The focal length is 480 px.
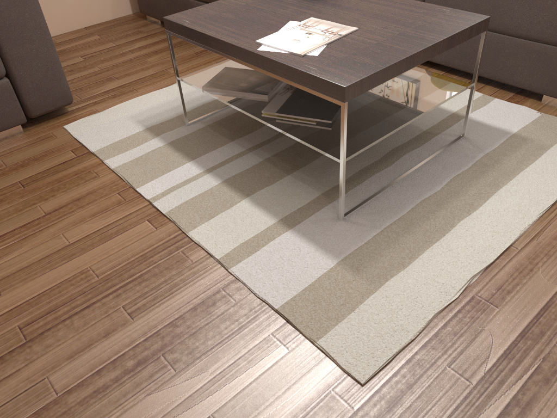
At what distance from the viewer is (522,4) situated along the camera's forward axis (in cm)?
232

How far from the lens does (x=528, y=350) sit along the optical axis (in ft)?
4.53

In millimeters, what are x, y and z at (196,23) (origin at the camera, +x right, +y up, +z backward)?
(-357, 806, -2092)

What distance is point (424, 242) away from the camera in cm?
174

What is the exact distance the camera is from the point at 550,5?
223 centimetres

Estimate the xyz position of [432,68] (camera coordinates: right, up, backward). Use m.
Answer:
(0.93, 0.85, -2.91)

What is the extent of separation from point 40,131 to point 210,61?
117 cm

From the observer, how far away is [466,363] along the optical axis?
1.36 m

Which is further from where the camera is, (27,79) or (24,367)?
(27,79)

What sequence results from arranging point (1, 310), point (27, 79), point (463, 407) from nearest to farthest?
point (463, 407) → point (1, 310) → point (27, 79)

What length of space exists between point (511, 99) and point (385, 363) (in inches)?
71.2

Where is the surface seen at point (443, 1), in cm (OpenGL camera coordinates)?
(89, 112, -262)

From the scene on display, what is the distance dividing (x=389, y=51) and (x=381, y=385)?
111 centimetres

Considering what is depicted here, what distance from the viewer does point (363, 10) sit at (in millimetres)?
2081

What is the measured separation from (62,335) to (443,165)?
1.63 m

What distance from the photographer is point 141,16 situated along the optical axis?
4076mm

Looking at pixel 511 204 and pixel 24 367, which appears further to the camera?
pixel 511 204

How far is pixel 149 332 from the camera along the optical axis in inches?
59.5

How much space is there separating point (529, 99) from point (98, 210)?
2.21 meters

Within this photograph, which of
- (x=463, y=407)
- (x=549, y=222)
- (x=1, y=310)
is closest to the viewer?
(x=463, y=407)

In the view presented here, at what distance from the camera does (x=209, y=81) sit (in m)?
2.27

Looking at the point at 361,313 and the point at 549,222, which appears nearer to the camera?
the point at 361,313

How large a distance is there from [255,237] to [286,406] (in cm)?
68
